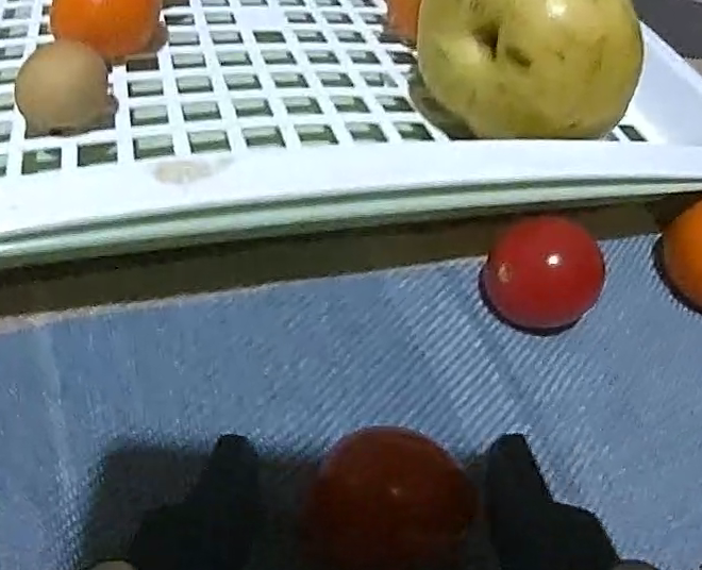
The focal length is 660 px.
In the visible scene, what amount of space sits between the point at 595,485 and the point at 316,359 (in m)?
0.072

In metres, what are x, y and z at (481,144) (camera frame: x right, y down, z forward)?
(0.031, -0.034, 0.153)

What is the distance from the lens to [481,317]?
0.551ft

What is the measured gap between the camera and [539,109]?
0.163 meters

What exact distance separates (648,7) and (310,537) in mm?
401

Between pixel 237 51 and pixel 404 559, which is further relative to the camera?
pixel 237 51

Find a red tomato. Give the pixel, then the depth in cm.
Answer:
[389, 497], 10.5 cm

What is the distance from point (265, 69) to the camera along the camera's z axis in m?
0.208

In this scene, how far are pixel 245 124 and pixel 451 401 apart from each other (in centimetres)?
9.8

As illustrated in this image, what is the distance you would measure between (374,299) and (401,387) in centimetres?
2.6

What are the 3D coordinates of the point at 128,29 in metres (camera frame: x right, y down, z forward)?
(-0.070, -0.079, 0.185)

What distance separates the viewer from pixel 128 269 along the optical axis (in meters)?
0.157

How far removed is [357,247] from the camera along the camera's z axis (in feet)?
0.581

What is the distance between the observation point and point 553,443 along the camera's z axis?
0.146m

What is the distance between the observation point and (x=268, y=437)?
135 mm

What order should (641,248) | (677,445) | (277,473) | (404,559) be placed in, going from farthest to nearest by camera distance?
(641,248) > (677,445) > (277,473) > (404,559)

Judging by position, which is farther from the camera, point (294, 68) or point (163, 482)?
point (294, 68)

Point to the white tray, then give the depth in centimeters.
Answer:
(271, 212), 13.3 centimeters

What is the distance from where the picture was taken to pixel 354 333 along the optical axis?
0.158 meters

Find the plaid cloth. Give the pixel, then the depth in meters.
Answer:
(165, 358), 0.143 meters
